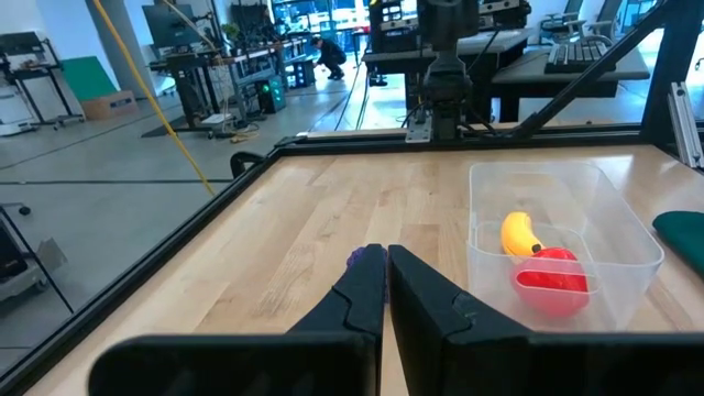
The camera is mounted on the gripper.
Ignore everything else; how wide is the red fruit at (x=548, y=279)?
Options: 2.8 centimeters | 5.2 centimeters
5.2 centimeters

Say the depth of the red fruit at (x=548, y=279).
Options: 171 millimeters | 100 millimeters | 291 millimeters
291 millimeters

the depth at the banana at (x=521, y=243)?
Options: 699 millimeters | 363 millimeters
363 millimeters

